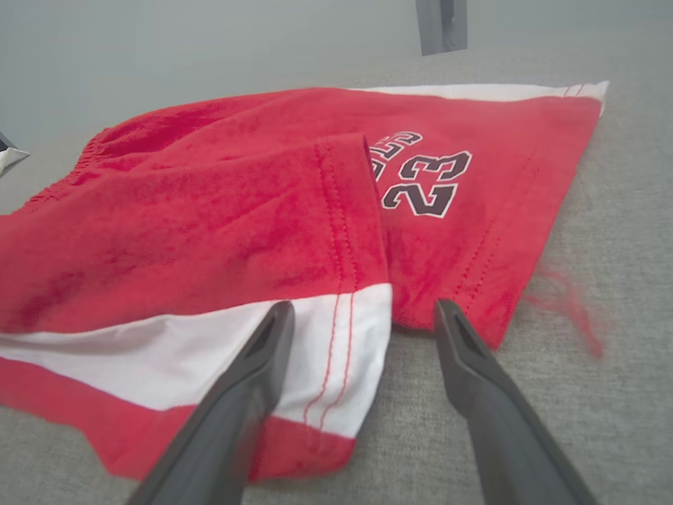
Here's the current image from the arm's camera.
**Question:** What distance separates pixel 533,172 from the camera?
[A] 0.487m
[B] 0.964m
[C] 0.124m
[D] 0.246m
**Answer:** [C]

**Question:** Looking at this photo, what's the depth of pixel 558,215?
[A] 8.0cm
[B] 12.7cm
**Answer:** [B]

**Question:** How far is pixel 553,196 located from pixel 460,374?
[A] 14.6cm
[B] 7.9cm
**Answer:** [B]

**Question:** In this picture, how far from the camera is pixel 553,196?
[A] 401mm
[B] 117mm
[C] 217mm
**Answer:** [B]

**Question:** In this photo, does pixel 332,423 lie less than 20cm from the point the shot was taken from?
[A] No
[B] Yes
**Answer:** [B]

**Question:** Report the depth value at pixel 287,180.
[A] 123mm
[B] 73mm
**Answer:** [A]

